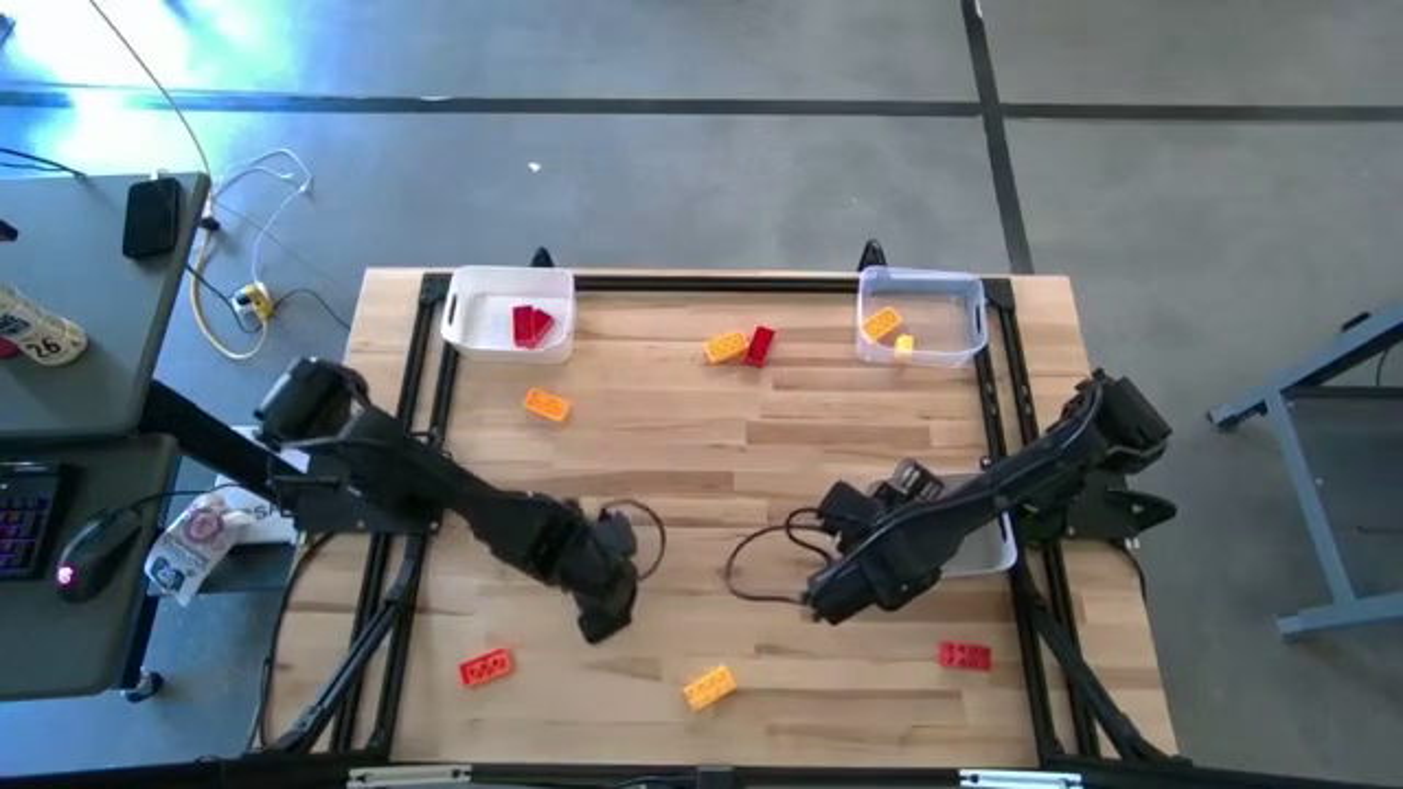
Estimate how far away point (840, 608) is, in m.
0.704
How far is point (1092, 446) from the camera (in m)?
0.617
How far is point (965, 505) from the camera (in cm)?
64.1
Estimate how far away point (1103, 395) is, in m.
0.680
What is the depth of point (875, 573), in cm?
68.5
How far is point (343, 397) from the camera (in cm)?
69.6
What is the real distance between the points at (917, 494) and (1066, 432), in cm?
21.2
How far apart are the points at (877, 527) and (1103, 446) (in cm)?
21.0
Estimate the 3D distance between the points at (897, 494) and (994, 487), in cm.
19.0
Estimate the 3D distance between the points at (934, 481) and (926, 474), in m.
0.013
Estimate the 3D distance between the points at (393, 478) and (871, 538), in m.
0.602
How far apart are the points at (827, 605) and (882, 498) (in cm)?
17.8
